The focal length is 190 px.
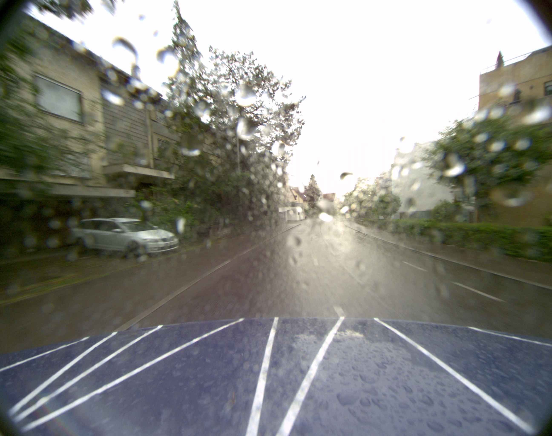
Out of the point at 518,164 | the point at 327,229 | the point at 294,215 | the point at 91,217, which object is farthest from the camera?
the point at 294,215

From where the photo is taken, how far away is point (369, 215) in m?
45.7

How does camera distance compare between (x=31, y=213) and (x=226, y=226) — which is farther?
(x=226, y=226)

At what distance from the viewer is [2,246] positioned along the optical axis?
764 centimetres

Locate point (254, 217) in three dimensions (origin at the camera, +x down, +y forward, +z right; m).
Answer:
(-0.23, 19.08, -2.26)

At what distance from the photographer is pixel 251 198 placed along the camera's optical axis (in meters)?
15.1

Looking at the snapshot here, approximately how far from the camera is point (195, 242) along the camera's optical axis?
37.1ft

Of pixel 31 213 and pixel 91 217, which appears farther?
pixel 91 217

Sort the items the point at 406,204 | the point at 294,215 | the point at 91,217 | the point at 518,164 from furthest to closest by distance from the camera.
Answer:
the point at 294,215
the point at 406,204
the point at 91,217
the point at 518,164

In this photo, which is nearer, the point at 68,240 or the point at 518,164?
the point at 518,164

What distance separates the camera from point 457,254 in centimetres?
840

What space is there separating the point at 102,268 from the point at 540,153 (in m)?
15.1

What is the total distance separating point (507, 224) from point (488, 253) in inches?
174

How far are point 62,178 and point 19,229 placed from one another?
14.9ft

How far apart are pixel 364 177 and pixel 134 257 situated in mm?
76972

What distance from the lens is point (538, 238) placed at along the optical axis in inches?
218

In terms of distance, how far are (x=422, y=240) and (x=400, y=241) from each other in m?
2.29

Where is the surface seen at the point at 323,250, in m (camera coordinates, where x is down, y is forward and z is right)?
(1.49, 9.53, 2.26)

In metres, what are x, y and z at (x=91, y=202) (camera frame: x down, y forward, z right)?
(-0.92, 10.25, -9.83)

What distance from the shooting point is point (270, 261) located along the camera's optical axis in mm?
7460

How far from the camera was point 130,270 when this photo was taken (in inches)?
245

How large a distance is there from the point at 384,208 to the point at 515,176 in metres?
14.4

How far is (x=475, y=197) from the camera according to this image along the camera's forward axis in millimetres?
8130
